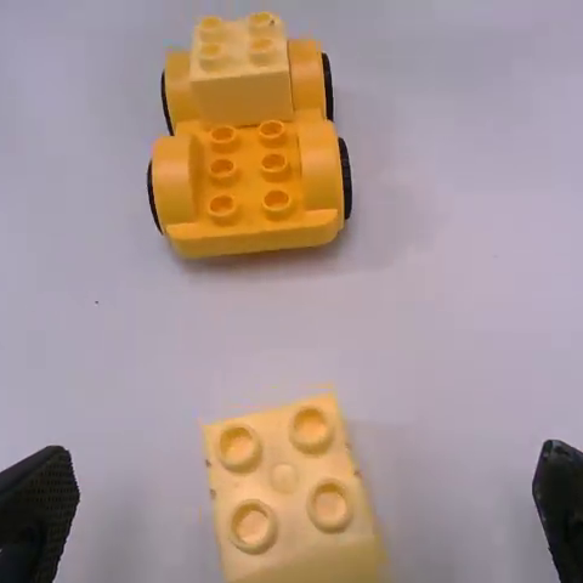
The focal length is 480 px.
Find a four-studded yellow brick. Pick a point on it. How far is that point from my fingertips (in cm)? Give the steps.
Where the fingertips would meet: at (303, 471), depth ≈ 9.5 cm
Four-studded yellow brick: at (299, 553), depth ≈ 9.2 cm
Ahead = object depth - fingertip depth = 9.2 - 9.5 = -0.3 cm
Right of the fingertips ≈ -0.1 cm
Down from the fingertips ≈ 1.5 cm
Total distance = √(ahead² + right² + down²) = √((-0.3)² + (-0.1)² + 1.5²) = 1.5 cm
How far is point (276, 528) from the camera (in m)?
0.094
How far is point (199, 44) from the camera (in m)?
0.158
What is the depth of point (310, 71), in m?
0.163
